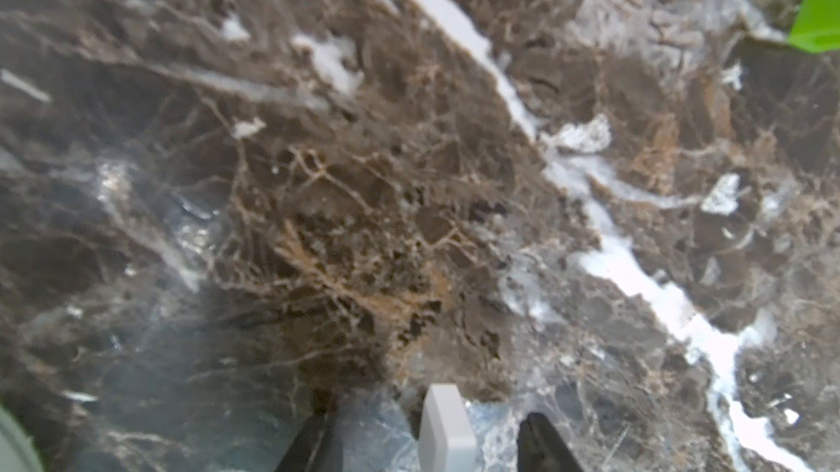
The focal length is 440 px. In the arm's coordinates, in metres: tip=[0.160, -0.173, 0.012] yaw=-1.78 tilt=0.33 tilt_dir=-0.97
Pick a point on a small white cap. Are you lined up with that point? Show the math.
Small white cap: pixel (444, 450)
Spot straight below the gripper: (425, 437)
Gap right in the picture ~ 0.002 m
Gap up in the picture ~ 0.006 m (as if seen from straight overhead; perspective puts the point's pixel below the landing spot)
Picture right, in the arm's axes = (cos(yaw), sin(yaw)) = (cos(-1.78), sin(-1.78)) = (-0.208, -0.978)
Picture up, in the arm's axes = (-sin(yaw), cos(yaw)) = (0.978, -0.208)
Move = gap right * picture right + gap up * picture up = 0.002 * (-0.208, -0.978) + 0.006 * (0.978, -0.208) = (0.005, -0.003) m
New position = tip + move = (0.160, -0.173) + (0.005, -0.003) = (0.165, -0.176) m
Length of the move = sqrt(0.005**2 + (-0.003)**2) = 0.006 m
Lined up (within 0.02 m)? 0.006 < 0.02, so yes
